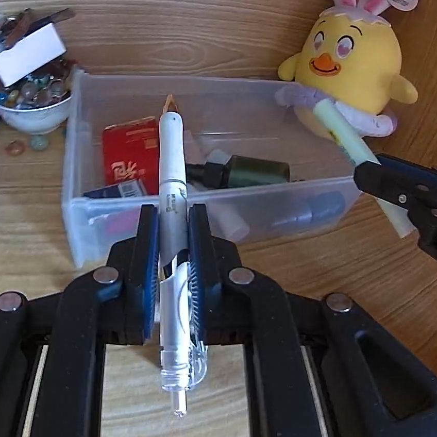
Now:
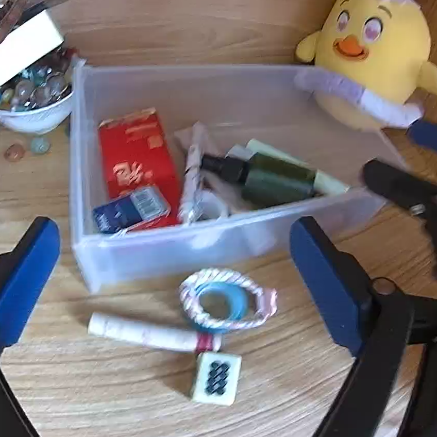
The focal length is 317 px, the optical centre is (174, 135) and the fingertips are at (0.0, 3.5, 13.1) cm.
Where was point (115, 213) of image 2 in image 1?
[102, 193]
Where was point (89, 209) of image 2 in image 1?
[79, 192]
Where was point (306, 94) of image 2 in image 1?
[285, 108]
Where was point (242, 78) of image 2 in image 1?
[227, 92]
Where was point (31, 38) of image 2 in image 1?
[37, 46]
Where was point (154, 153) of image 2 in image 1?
[148, 153]
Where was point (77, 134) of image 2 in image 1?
[72, 133]
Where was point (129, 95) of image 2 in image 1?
[120, 101]
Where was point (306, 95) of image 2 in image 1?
[285, 109]
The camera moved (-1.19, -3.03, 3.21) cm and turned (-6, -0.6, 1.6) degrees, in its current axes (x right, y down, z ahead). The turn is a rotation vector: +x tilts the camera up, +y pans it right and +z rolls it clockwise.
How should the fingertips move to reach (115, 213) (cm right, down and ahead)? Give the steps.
In image 1: (102, 193)
Lens distortion: small
Corrected for the turn = (102, 193) rotated by (6, 0.6, -1.6) degrees = (108, 161)
Disparity in y = 161 − 213 = -52 px
Pixels from centre = 161 − 135 = 26 px
Depth = (focal length × move down − pixels from centre × move ahead) / disparity = (317 × (-3.03) − 26 × 3.21) / (-52) = (-960.51 − 83.46) / (-52) = -1043.97 / (-52) = 20.1 cm
Right of the camera ≈ -3.9 cm
Down from the camera ≈ 5.1 cm
Offset = (right, down, depth) − fingertips = (-3.9, 5.1, 20.1) − (0.0, 3.5, 13.1) = (-3.9, 1.6, 7.0) cm
Would closing now pinch that exact spot? no
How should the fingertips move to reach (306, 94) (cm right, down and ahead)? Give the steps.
In image 1: (285, 108)
Lens distortion: noticeable, but triangulation still works here
Corrected for the turn = (285, 108) rotated by (6, 0.6, -1.6) degrees = (289, 71)
Disparity in y = 71 − 94 = -23 px
Pixels from centre = 71 − 135 = -64 px
Depth = (focal length × move down − pixels from centre × move ahead) / disparity = (317 × (-3.03) − (-64) × 3.21) / (-23) = (-960.51 − (-205.44)) / (-23) = -755.07 / (-23) = 32.8 cm
Right of the camera ≈ 14.7 cm
Down from the camera ≈ -4.6 cm
Offset = (right, down, depth) − fingertips = (14.7, -4.6, 32.8) − (0.0, 3.5, 13.1) = (14.7, -8.1, 19.7) cm
Would closing now pinch that exact spot? no
